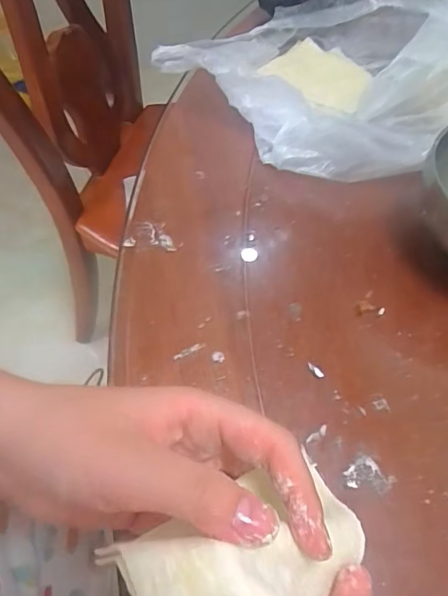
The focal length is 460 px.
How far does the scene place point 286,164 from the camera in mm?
341

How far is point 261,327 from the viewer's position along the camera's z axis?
0.28 m

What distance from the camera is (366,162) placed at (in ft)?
1.12

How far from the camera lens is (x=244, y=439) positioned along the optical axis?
0.617 ft

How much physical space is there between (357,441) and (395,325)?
7.8 cm

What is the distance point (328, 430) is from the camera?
10.19 inches

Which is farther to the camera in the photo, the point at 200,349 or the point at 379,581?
the point at 200,349

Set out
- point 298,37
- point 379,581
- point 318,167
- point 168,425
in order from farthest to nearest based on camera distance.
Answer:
point 298,37 → point 318,167 → point 379,581 → point 168,425

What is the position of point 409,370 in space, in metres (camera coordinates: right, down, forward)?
(0.110, 0.042, 0.278)

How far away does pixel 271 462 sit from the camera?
183mm

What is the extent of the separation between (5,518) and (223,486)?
27.1 cm

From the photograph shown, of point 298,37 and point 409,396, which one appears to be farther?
point 298,37

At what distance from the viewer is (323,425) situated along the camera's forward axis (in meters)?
0.26

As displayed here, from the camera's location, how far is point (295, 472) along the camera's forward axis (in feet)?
0.58

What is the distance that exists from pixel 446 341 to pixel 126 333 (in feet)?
0.65

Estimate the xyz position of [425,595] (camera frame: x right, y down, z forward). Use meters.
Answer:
(0.093, 0.136, 0.225)

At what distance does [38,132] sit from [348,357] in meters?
0.46

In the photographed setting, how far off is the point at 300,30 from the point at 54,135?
14.55 inches

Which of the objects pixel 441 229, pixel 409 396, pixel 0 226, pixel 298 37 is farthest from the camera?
pixel 0 226

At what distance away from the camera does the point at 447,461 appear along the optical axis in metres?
0.26

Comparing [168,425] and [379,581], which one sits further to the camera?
[379,581]

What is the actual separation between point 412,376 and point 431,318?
44mm

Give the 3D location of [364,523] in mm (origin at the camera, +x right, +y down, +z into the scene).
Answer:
(70, 111, 239)
